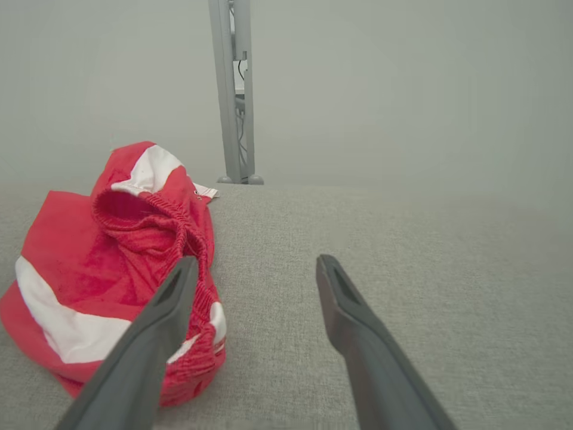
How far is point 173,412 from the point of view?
14.6 centimetres

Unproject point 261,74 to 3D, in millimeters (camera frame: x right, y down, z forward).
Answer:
(-51, -286, 599)

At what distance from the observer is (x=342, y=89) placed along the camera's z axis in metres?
0.610

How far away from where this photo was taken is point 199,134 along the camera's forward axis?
2.151ft

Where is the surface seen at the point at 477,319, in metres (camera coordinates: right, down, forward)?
(0.130, 0.072, 0.215)

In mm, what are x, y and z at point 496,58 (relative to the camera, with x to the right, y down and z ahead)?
(386, -289, 572)

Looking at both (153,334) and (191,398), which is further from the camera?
(191,398)

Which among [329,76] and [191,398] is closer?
[191,398]

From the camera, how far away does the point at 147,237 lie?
19.9 cm

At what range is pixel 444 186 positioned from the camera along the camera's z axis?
0.712 m

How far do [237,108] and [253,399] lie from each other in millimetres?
595

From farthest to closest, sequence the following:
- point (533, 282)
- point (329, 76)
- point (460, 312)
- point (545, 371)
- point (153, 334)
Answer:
point (329, 76)
point (533, 282)
point (460, 312)
point (545, 371)
point (153, 334)

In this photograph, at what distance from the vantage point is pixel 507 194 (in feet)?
2.359

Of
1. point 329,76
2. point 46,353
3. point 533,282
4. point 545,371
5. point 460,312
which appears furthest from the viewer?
point 329,76

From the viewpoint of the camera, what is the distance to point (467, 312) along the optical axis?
220 millimetres

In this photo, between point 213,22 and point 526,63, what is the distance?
587 millimetres

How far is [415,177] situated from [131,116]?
663 millimetres

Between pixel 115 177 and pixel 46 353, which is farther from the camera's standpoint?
pixel 115 177

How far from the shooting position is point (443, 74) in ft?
1.935

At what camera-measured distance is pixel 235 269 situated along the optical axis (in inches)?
9.43

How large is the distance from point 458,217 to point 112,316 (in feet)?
1.162

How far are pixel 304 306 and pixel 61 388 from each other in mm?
156

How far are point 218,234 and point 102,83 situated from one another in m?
0.547
